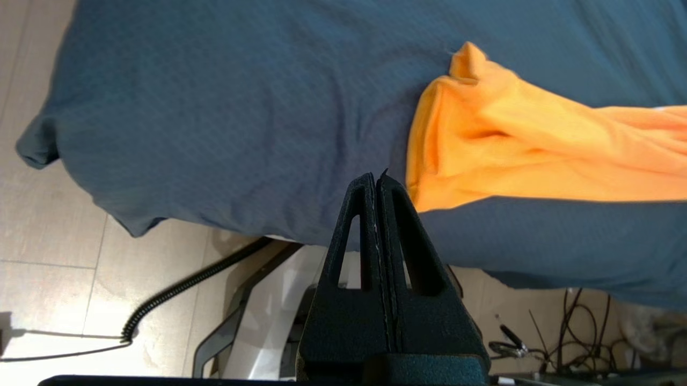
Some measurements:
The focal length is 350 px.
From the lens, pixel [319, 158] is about 291 mm away.
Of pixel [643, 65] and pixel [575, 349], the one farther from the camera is pixel [575, 349].
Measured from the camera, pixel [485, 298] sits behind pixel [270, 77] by 820 mm.
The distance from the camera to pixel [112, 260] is 760 mm.
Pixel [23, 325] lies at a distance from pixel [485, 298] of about 1168 mm.
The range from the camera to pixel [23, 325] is 711 mm.
